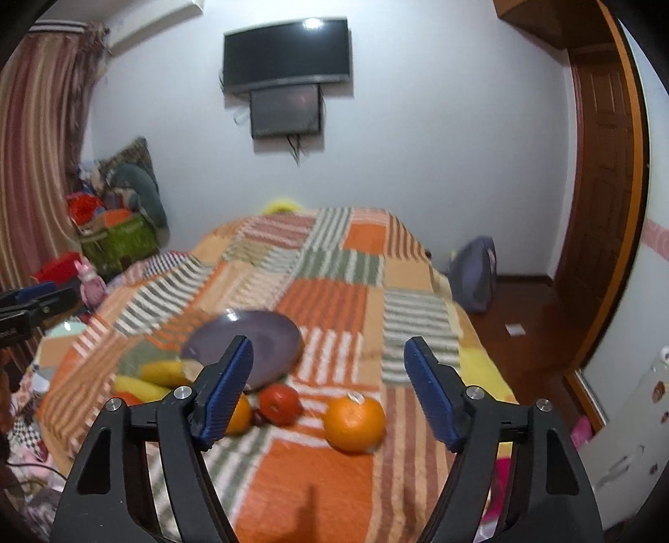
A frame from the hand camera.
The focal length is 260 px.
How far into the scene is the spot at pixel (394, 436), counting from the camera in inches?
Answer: About 9.5 inches
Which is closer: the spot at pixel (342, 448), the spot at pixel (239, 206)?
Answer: The spot at pixel (342, 448)
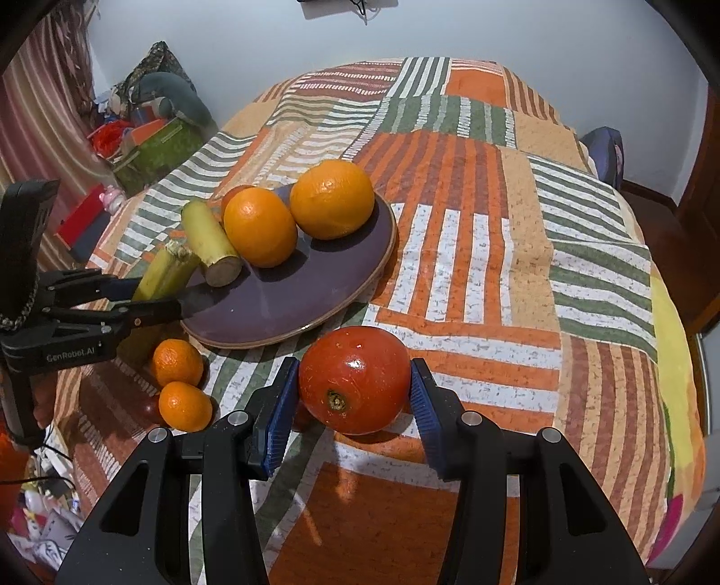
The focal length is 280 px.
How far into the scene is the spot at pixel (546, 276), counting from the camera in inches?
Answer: About 6.5 inches
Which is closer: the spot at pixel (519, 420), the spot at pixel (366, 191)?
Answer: The spot at pixel (519, 420)
